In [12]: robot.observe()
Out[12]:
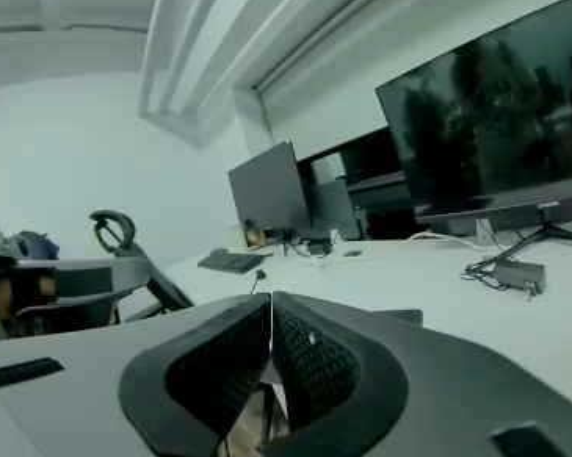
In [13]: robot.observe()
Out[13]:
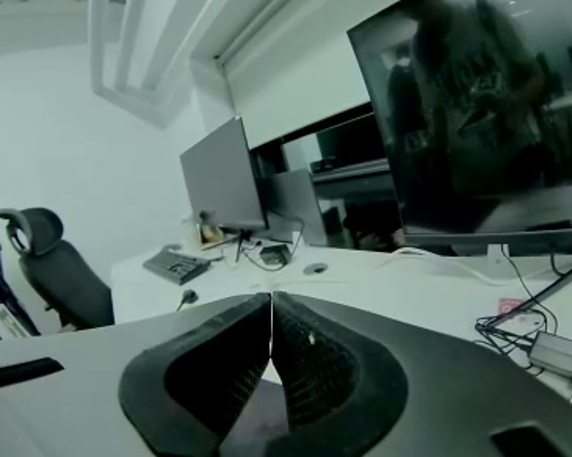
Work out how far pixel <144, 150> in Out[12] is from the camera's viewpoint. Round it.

Somewhere near 5 feet.

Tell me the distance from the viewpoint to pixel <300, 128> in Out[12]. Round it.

About 4 feet.

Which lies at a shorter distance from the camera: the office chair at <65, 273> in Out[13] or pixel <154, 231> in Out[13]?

I'd say the office chair at <65, 273> in Out[13].

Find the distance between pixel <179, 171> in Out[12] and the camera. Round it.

Its depth is about 6 feet.

